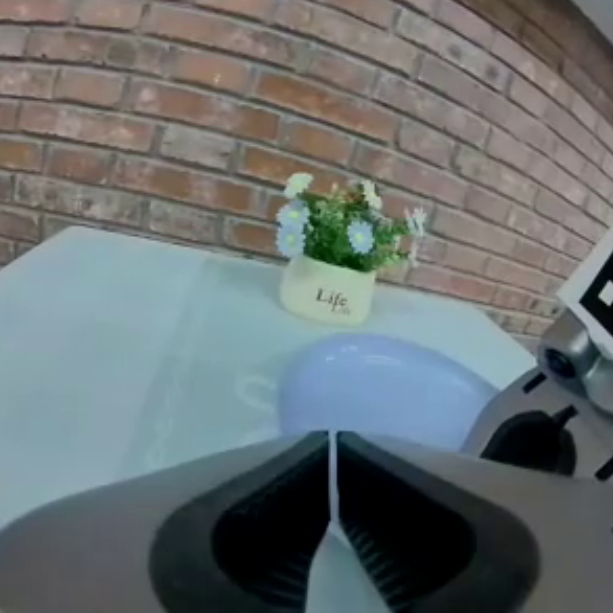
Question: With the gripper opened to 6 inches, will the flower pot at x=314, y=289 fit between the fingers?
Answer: yes

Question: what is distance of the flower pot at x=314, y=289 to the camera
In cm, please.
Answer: about 37.4 centimetres

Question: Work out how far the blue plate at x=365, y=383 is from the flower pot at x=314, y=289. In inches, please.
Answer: about 5.1 inches

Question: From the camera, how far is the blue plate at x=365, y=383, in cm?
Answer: about 29.4 centimetres

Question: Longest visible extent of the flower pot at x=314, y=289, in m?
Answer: about 0.116 metres

